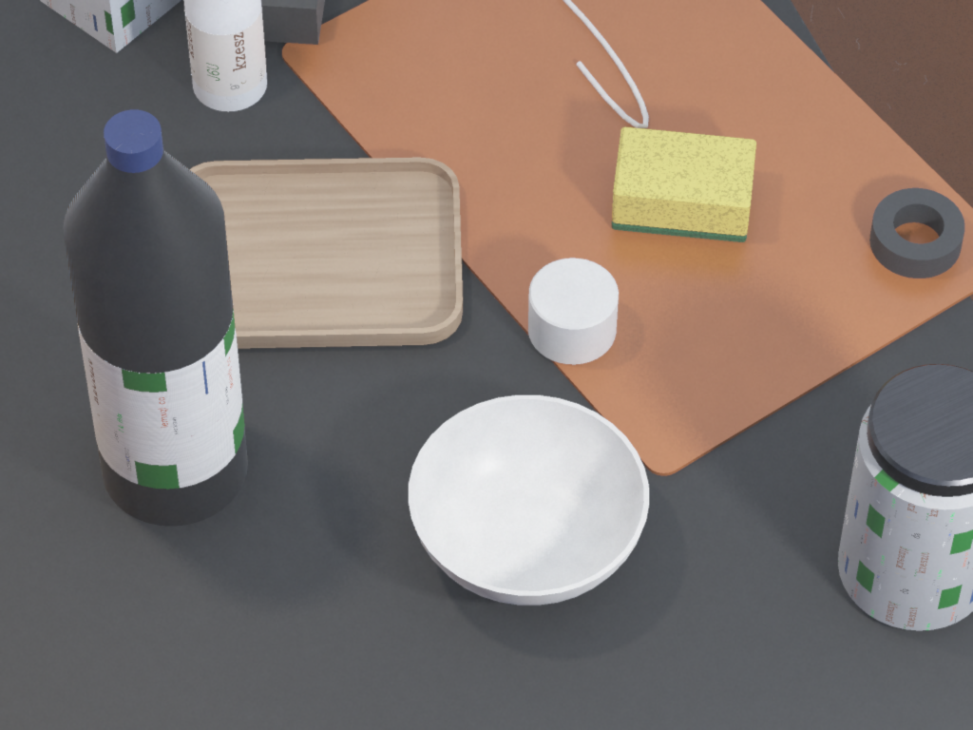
Could you estimate how far the tray seen at x=341, y=250 is from the camera?
Answer:
approx. 2.06 m
Estimate the distance that separates the cylinder seen at x=573, y=311 and point x=571, y=538.
Answer:
approx. 0.14 m
Please report the distance between the lens and the cylinder seen at x=573, y=311.
Answer:
approx. 1.98 m
Which lies at a shorter distance from the camera: the bowl seen at x=528, y=499 or point x=966, y=157?
Answer:
the bowl seen at x=528, y=499
Checking: how far is point x=415, y=322 from my camera right now?
Answer:
approx. 2.02 m
Please compare point x=58, y=278 and point x=957, y=186 and say which is nearer to the camera.
Answer:
point x=58, y=278
Under 1 m from the camera, point x=66, y=57?
Answer:
no
